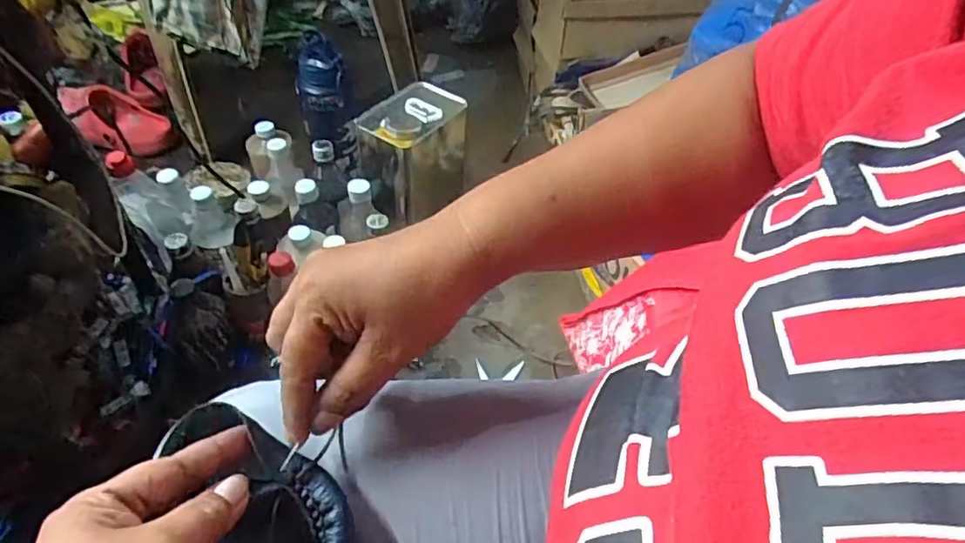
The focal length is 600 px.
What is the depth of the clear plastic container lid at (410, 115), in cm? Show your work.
Opposite edges: (354, 125), (467, 102)
Actual span ≈ 17.4 cm
Apparent span = √((467 - 354)² + (125 - 102)²) = 115 px
Distance = focal length × actual span / apparent span = 600 × 17.4 / 115 = 90.8 cm
